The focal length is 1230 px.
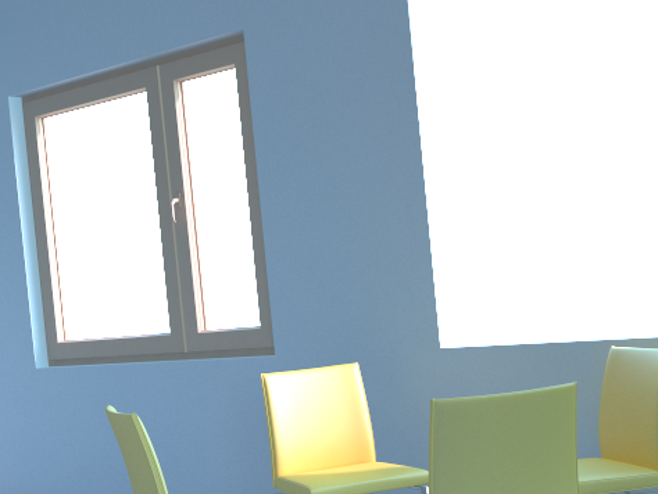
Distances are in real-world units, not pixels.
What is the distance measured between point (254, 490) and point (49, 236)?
164 centimetres

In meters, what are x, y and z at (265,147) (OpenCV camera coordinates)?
(-0.24, -0.38, 4.71)

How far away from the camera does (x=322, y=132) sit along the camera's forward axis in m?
4.54

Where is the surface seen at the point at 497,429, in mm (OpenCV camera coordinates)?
(369, 400, 2696)

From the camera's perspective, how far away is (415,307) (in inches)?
170

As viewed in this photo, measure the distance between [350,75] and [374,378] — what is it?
1.09 m

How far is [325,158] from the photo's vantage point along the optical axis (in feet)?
14.9

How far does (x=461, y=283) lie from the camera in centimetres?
440

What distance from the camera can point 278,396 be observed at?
399 centimetres

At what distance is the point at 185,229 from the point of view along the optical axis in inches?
200

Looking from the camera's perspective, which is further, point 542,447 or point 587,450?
point 587,450

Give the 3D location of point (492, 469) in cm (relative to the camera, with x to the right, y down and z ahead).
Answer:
(36, 49, 271)

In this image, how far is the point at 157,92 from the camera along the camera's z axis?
16.9 ft

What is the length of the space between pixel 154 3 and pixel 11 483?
2388mm

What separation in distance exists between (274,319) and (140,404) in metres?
0.86

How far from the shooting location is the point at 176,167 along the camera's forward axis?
16.7 feet

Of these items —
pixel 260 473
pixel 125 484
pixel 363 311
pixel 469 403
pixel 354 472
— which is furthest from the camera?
pixel 125 484

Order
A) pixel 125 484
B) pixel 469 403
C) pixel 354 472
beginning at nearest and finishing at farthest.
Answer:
1. pixel 469 403
2. pixel 354 472
3. pixel 125 484

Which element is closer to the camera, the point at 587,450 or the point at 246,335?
the point at 587,450

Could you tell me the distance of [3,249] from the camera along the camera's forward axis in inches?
226

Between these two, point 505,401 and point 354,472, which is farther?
point 354,472

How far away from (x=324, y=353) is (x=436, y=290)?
0.55 meters

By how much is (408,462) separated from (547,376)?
648 millimetres
